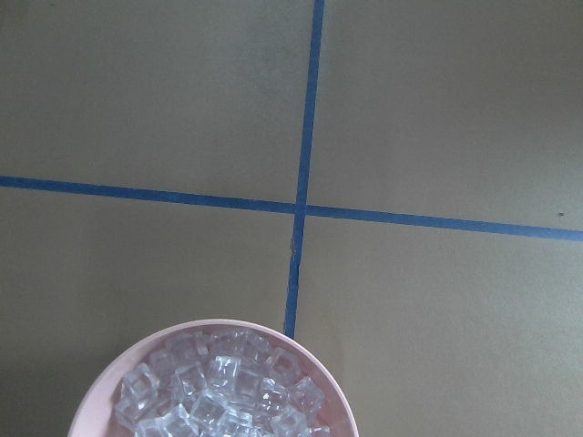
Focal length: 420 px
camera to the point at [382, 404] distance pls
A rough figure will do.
Approx. 15 inches
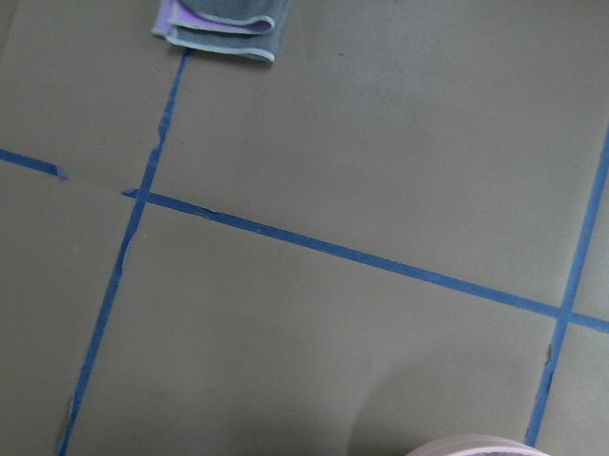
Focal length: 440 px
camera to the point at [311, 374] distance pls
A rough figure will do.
Approx. 16 inches
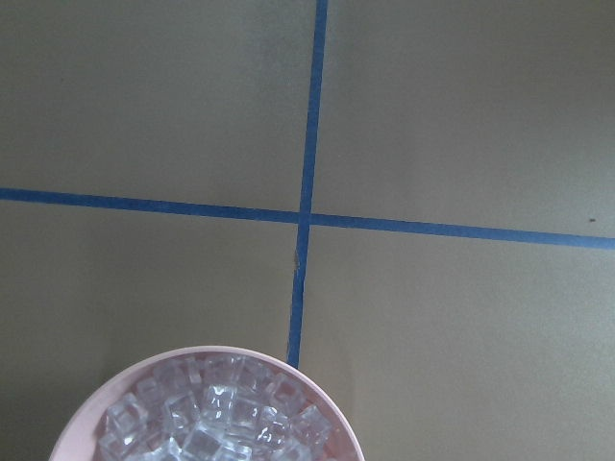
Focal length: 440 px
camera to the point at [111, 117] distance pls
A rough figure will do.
Approx. 15 inches
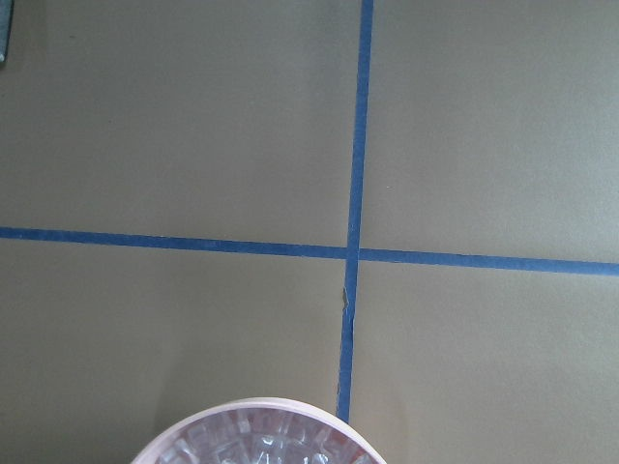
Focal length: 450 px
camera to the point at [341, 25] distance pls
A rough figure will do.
Approx. 15 inches
